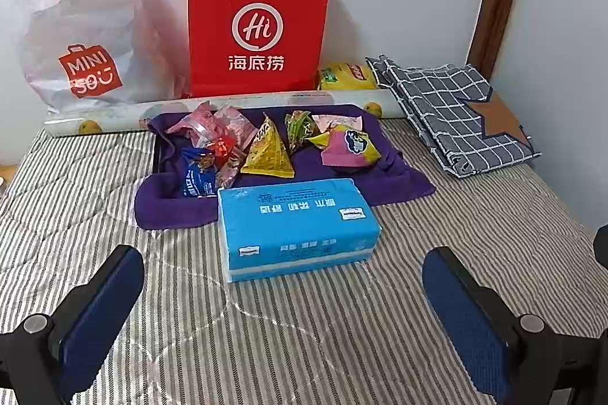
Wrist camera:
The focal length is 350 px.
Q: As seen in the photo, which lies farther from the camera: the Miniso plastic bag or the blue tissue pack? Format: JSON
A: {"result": "Miniso plastic bag"}
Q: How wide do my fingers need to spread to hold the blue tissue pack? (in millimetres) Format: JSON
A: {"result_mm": 94}
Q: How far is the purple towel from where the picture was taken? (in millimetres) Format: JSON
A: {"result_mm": 375}
